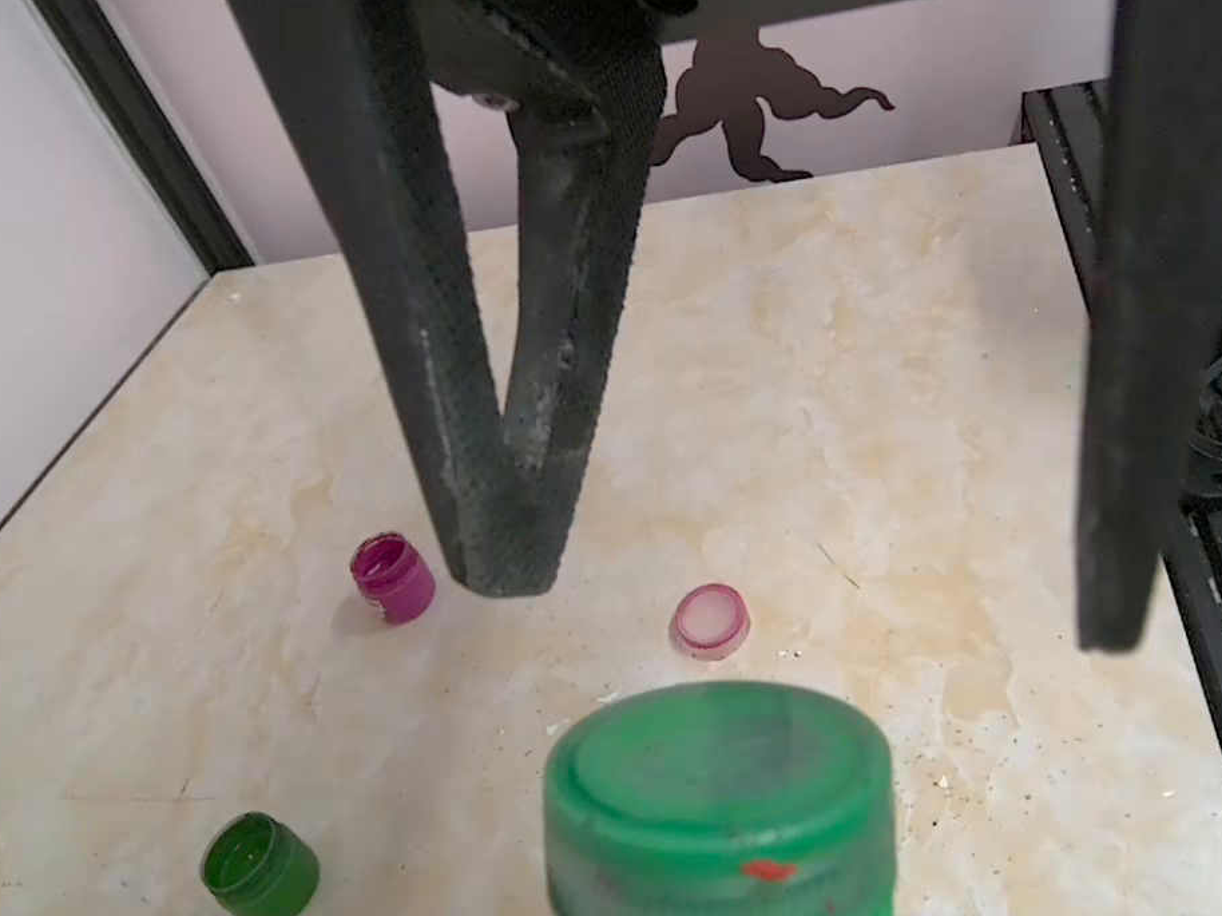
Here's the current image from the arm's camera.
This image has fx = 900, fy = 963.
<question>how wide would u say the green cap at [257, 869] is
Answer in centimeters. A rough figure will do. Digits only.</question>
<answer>4</answer>
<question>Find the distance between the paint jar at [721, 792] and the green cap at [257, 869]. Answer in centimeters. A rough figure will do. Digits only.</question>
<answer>34</answer>
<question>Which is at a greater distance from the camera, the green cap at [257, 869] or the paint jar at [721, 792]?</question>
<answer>green cap</answer>
